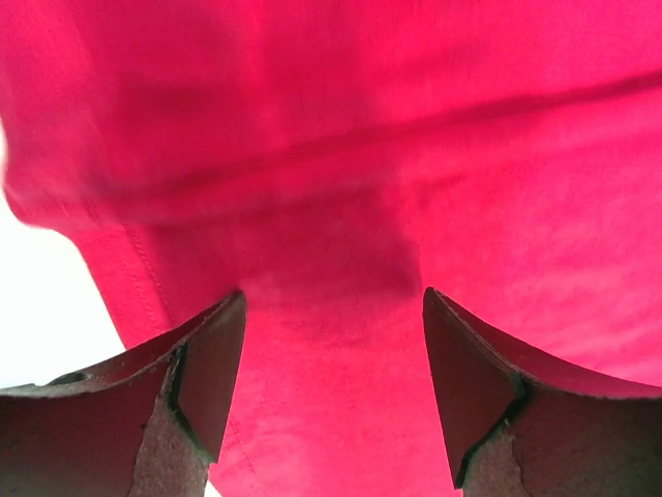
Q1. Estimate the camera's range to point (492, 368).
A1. 8.3 centimetres

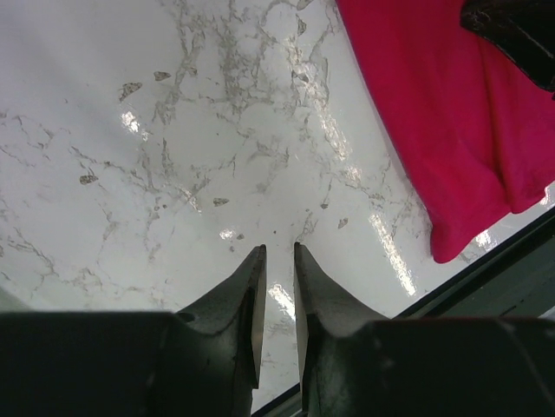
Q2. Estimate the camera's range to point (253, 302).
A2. 9.0 centimetres

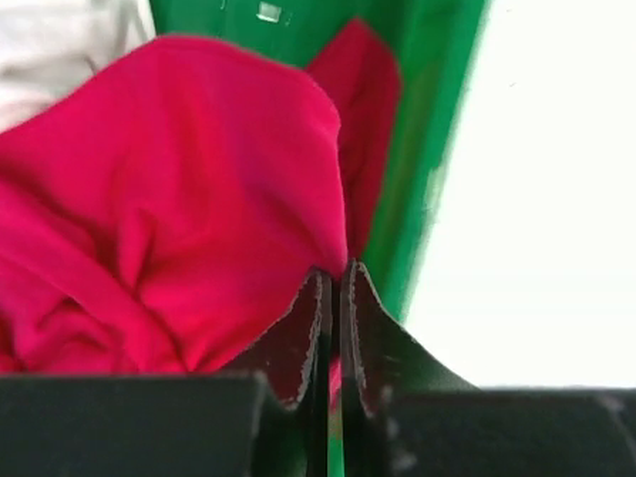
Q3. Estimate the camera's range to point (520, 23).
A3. 26.7 centimetres

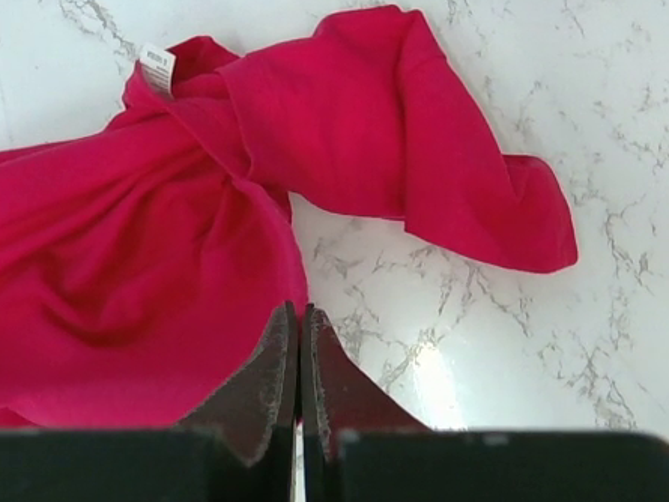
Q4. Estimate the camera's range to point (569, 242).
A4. 33.3 centimetres

